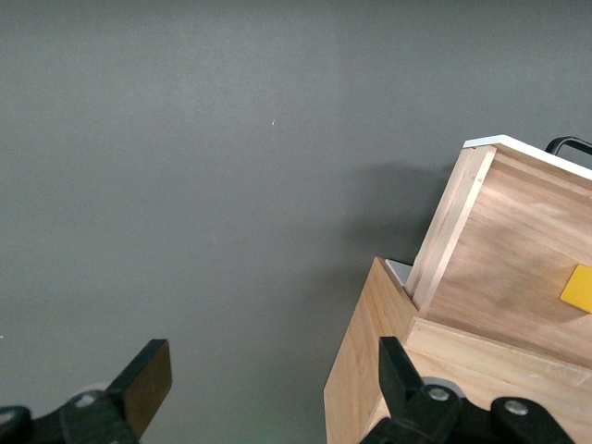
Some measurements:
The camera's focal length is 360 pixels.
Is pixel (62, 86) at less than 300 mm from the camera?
no
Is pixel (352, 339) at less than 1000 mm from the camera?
yes
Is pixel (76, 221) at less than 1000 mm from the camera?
yes
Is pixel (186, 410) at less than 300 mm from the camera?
no
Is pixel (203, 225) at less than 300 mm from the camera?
no
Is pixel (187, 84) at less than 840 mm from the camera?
yes
